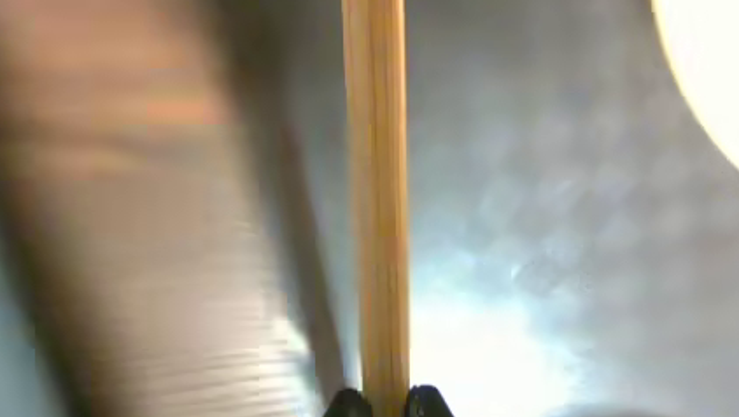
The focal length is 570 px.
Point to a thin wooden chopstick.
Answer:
(375,163)

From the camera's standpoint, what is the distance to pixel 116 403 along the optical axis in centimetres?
18.0

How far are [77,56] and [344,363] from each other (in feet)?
0.382

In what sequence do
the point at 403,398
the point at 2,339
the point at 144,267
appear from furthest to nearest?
the point at 144,267 → the point at 2,339 → the point at 403,398

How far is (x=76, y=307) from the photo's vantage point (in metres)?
0.172

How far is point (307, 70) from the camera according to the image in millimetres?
154

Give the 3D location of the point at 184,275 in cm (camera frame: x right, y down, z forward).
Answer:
(-5.5, 2.0, 17.0)

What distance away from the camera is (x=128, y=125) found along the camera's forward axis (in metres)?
0.159

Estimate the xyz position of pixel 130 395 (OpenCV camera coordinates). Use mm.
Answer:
(-76, 59, 180)

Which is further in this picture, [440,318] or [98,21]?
[440,318]

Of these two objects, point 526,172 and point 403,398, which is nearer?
point 403,398

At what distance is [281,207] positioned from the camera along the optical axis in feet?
0.539

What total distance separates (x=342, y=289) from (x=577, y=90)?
88mm

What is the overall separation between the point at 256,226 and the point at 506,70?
8.3cm

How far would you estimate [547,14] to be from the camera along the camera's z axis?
152 mm

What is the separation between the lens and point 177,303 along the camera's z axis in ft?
0.565

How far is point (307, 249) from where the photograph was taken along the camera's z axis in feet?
0.550

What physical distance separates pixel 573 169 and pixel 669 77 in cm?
3.6
